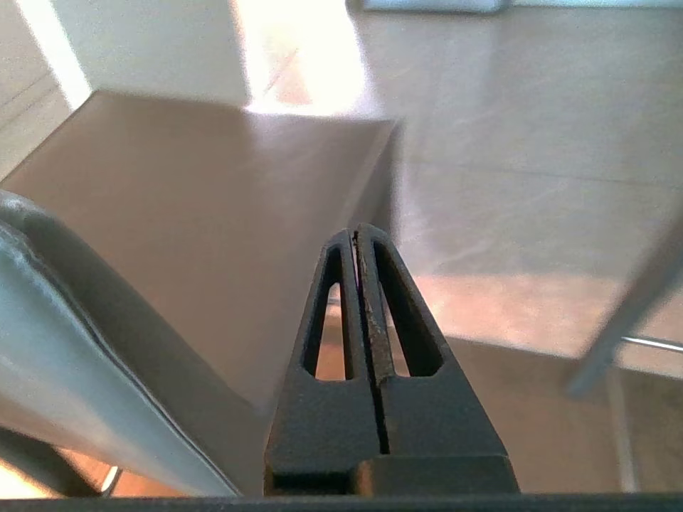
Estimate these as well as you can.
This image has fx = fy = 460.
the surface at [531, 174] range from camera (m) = 1.37
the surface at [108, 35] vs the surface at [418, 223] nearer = surface at [108, 35]
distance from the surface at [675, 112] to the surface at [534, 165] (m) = 0.57
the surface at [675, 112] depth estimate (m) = 1.53
